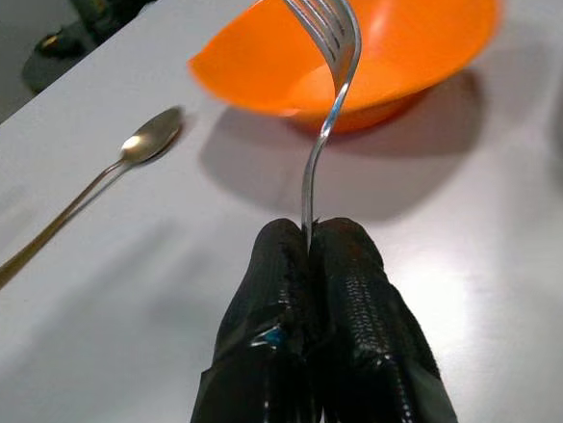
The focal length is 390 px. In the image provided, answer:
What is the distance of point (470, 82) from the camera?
9.92 inches

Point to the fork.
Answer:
[344,55]

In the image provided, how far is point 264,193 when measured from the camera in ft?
0.784

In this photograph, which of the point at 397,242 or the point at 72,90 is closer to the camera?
the point at 397,242

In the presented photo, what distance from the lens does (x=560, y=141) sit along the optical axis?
8.05 inches

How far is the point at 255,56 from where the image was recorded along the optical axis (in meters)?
0.286

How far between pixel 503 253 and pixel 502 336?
0.039 metres

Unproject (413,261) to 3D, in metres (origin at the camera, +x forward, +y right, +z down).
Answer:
(0.183, 0.062, 0.023)

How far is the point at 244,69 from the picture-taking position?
277 millimetres

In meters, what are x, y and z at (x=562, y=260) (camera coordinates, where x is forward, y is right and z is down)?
(0.164, 0.118, 0.021)

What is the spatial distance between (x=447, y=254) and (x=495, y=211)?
3.4cm

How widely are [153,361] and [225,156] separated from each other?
141 millimetres

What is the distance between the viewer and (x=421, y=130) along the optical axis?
0.236 meters

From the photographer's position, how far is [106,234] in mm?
252

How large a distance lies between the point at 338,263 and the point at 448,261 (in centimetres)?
12.2

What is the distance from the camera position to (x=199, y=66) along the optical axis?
0.833 ft

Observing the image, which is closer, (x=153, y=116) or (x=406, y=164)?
(x=406, y=164)

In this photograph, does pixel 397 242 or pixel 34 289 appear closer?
pixel 397 242
